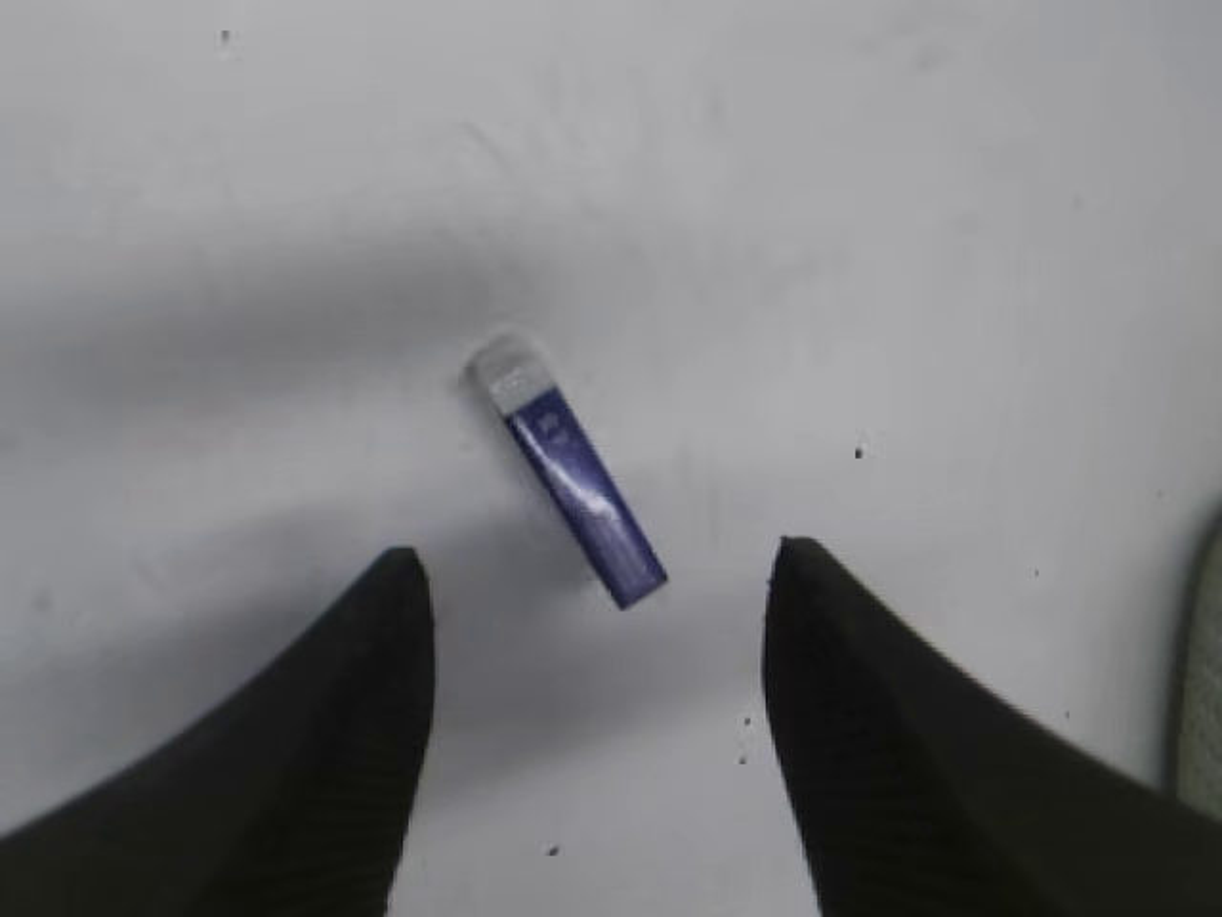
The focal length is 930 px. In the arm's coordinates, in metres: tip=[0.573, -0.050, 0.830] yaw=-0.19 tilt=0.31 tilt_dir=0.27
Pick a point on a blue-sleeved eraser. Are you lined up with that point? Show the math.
Blue-sleeved eraser: pixel (568, 474)
Spot straight below the gripper: (515, 472)
Gap right in the picture ≈ 0.006 m
Gap up in the picture ≈ 0.003 m
Picture right, in the arm's axes = (cos(yaw), sin(yaw)) = (cos(-0.19), sin(-0.19)) = (0.982, -0.189)
Picture up, in the arm's axes = (-sin(yaw), cos(yaw)) = (0.189, 0.982)
Move = gap right × picture right + gap up × picture up = 0.006 × (0.982, -0.189) + 0.003 × (0.189, 0.982) = (0.006, 0.002) m
Goal = tip + move = (0.573, -0.050) + (0.006, 0.002) = (0.579, -0.048) m
Distance to move = √(0.006² + 0.002²) = 0.006 m
Lined up (within 0.02 m)? 0.006 < 0.02, so yes
